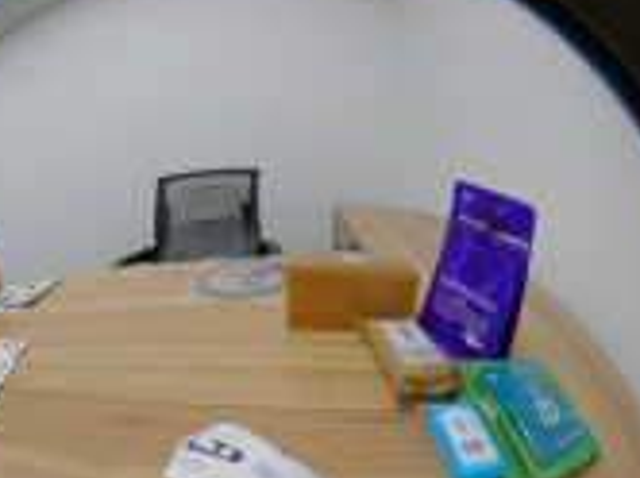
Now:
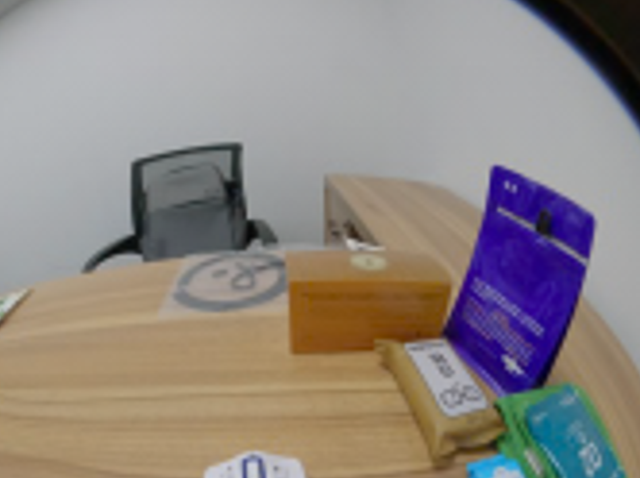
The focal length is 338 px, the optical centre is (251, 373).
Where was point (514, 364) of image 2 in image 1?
[472, 338]
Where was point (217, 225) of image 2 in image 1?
[233, 242]
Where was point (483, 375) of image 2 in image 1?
[447, 350]
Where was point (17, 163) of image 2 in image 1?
[47, 167]
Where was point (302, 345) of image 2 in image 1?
[296, 321]
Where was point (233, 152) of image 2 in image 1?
[252, 176]
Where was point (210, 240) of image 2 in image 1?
[225, 256]
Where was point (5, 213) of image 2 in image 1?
[31, 215]
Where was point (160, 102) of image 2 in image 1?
[187, 123]
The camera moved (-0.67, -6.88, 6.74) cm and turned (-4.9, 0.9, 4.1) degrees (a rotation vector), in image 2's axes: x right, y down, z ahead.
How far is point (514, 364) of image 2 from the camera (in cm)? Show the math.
Same point in image 1: (472, 338)
Lens distortion: too large to triangulate
Estimated depth ~ 22.8 cm
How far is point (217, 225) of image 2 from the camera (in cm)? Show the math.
Same point in image 1: (233, 242)
Lens distortion: too large to triangulate
Estimated depth ~ 97.6 cm
